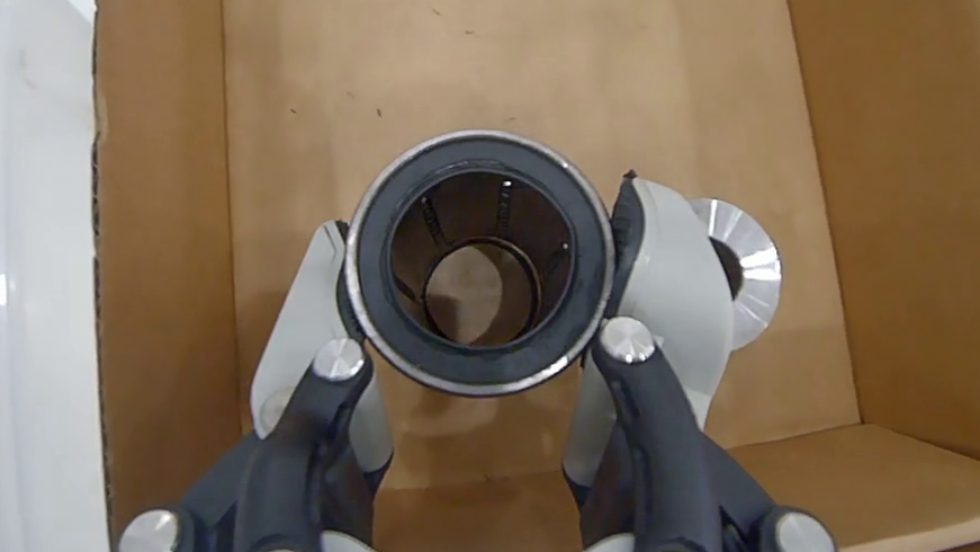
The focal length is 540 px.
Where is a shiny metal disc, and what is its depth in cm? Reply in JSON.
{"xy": [745, 252], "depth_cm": 13.2}
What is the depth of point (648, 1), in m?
0.194
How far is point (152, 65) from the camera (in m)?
0.132
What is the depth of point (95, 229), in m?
0.107
